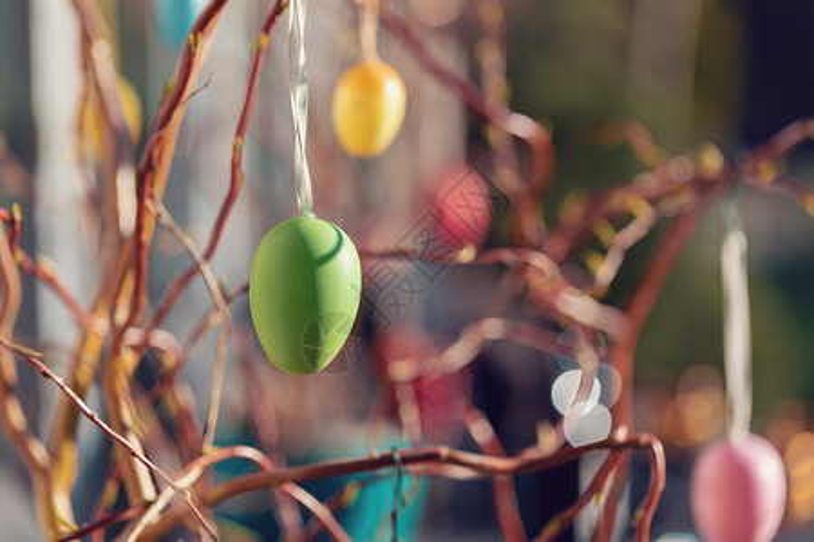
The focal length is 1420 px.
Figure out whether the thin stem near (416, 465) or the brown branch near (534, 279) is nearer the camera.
thin stem

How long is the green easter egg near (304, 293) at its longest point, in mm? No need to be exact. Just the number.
55

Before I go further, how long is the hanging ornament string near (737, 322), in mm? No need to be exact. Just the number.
109

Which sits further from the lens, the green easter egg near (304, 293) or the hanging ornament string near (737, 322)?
hanging ornament string

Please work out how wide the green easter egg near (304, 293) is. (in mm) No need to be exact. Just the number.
38

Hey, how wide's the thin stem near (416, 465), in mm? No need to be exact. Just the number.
7

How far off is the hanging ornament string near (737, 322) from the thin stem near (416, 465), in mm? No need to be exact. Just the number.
202

